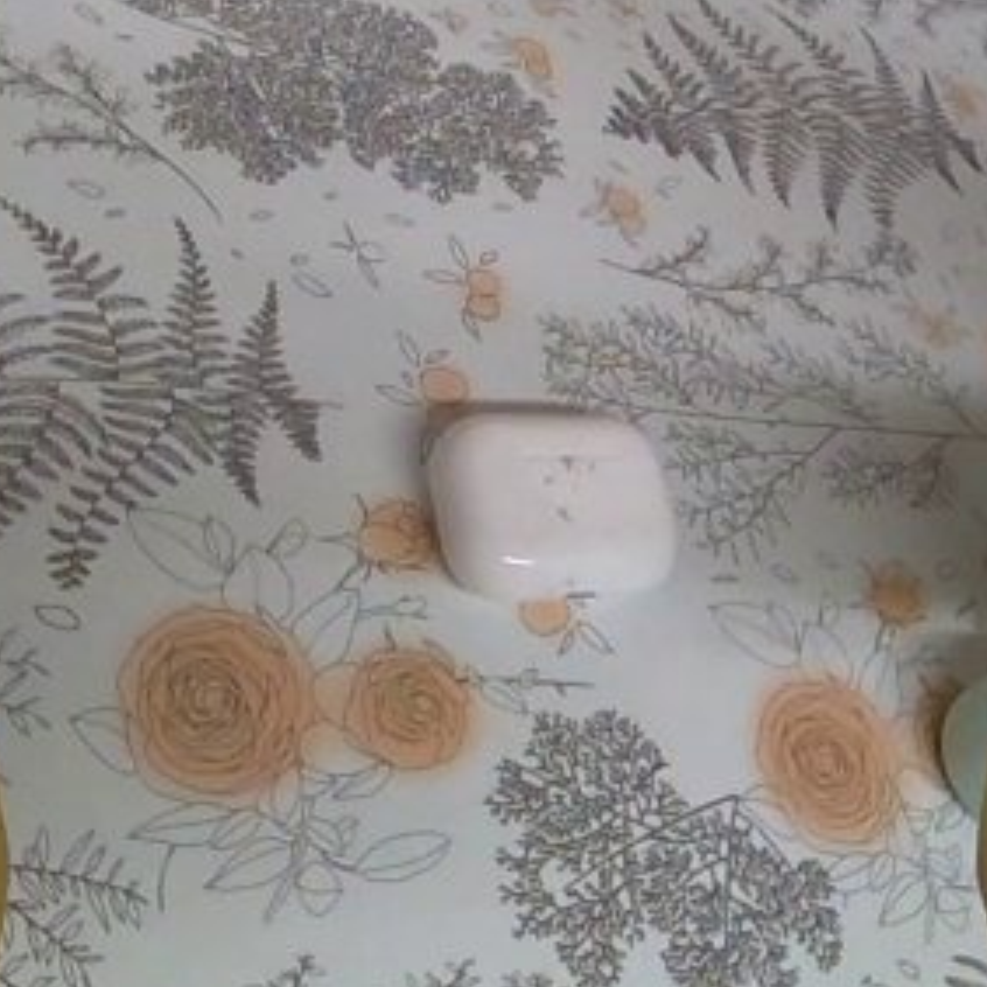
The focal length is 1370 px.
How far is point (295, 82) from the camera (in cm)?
38.3
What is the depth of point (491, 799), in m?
0.29
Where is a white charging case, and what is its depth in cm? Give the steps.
Pixel: (551, 505)
Endpoints: (435, 507), (673, 507)
Size in the image = 673 - 435 = 238 px
True size ~ 5.7 cm
Depth = focal length * true size / size in the image = 1370 * 5.7 / 238 = 32.8 cm
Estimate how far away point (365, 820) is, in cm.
27.5
